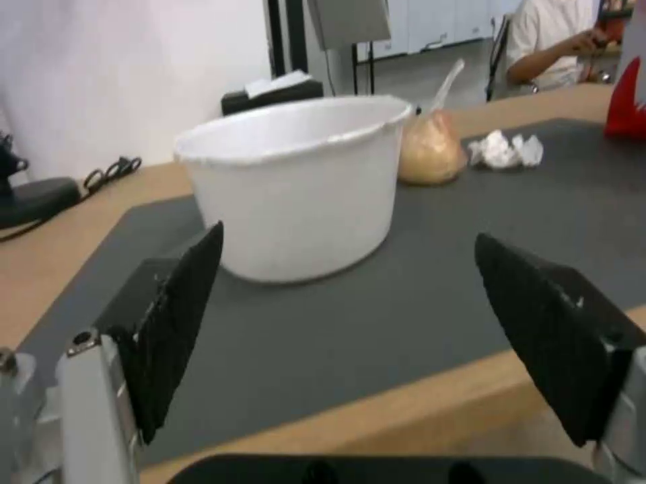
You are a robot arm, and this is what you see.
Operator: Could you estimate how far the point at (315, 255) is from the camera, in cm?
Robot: about 26.9 cm
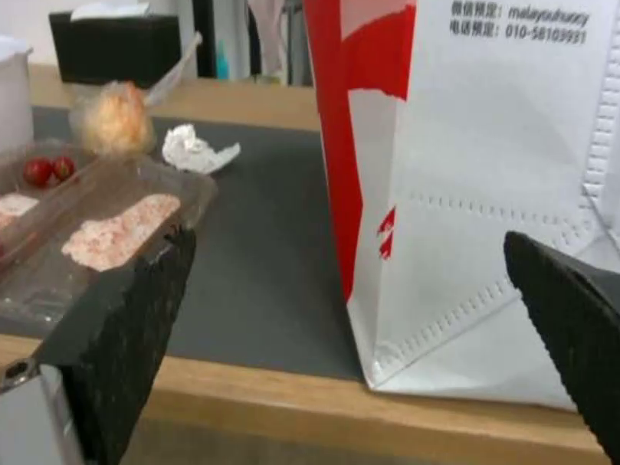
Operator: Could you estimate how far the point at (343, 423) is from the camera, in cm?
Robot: about 21.9 cm
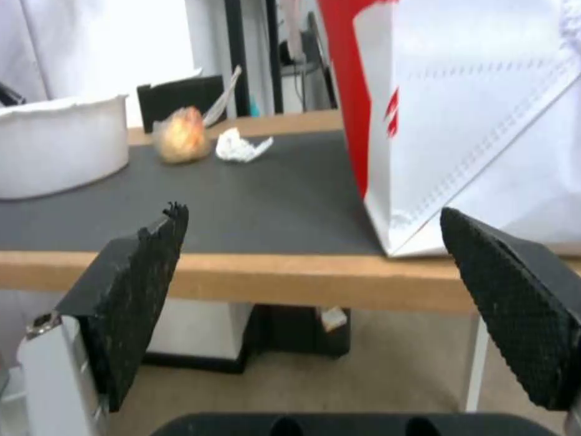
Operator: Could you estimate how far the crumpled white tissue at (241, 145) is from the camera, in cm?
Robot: about 49.4 cm
